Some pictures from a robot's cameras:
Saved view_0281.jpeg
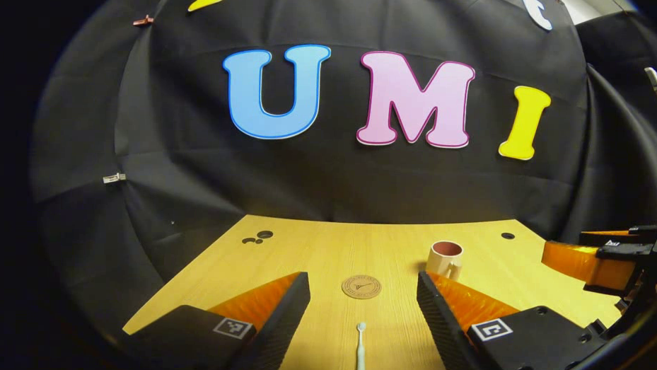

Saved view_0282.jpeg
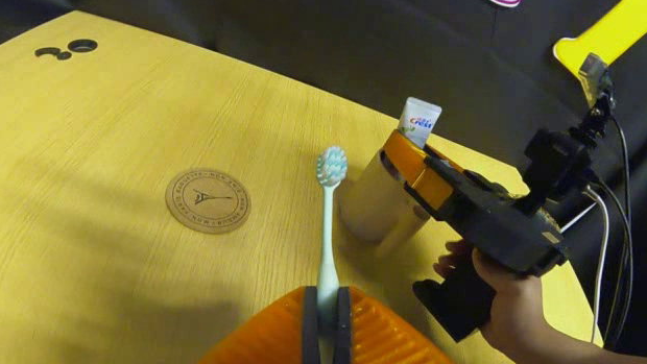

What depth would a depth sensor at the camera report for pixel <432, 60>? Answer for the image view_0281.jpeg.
523 mm, roughly.
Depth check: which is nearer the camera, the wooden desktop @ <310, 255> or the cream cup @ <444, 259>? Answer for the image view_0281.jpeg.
The cream cup sits closer.
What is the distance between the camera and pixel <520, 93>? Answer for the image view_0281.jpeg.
Approximately 491 mm.
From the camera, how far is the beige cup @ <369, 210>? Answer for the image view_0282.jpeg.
It's about 347 mm away.
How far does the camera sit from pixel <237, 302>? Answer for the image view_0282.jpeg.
Looks like 260 mm.
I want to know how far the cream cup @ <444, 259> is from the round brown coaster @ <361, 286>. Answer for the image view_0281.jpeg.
Just about 193 mm.
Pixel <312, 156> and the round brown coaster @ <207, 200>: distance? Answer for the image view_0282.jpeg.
Just about 179 mm.
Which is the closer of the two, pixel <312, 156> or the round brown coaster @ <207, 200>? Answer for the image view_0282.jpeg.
The round brown coaster @ <207, 200>, I think.
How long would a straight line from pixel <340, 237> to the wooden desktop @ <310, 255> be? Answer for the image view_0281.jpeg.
Roughly 133 mm in a straight line.
